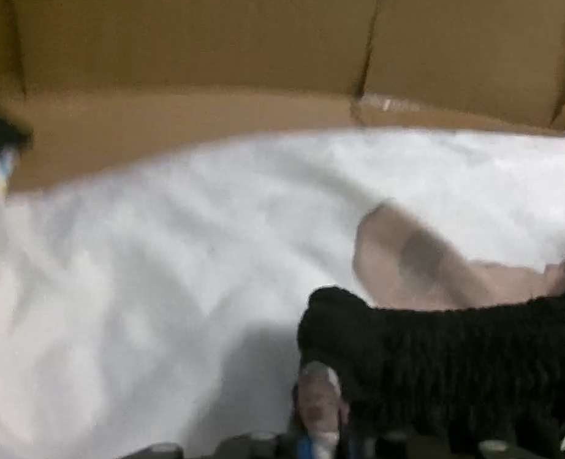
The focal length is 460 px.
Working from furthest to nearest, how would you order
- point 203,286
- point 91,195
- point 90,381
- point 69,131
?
point 69,131 → point 91,195 → point 203,286 → point 90,381

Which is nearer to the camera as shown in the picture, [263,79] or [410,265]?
[410,265]

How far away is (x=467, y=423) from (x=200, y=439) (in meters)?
0.099

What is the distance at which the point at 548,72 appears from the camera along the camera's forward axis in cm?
33.4

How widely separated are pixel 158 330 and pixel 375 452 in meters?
0.124

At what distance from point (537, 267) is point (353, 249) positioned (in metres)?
0.124

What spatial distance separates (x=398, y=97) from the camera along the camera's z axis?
13.96 inches

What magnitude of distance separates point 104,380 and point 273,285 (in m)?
0.089

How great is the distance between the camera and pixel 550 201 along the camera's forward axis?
0.306 meters

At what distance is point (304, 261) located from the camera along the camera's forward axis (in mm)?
227

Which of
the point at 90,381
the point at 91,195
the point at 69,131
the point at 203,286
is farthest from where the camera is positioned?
the point at 69,131

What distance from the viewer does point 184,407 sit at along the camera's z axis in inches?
6.67

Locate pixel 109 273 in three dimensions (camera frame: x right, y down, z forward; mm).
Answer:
(-82, 18, 207)

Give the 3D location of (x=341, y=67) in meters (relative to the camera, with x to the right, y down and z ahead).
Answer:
(0.042, -0.126, 0.338)

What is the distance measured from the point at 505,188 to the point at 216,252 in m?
0.215

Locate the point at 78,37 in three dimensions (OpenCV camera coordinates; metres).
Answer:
(-0.164, -0.159, 0.318)

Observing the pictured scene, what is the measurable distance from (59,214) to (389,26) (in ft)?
0.838

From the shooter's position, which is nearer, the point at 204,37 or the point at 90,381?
the point at 90,381

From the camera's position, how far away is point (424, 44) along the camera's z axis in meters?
0.320

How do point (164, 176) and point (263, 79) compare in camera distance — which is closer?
point (164, 176)

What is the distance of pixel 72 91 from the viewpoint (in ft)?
1.131

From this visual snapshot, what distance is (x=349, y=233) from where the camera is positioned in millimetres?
241

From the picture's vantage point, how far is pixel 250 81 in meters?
0.349
